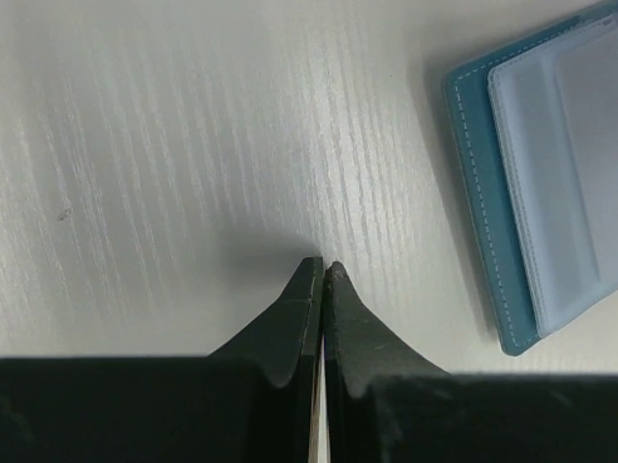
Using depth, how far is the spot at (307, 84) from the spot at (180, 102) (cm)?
3.5 cm

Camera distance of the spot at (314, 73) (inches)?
5.4 in

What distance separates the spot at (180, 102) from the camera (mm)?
128 mm

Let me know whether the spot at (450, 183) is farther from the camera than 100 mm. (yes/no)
yes

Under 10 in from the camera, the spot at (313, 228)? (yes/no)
yes

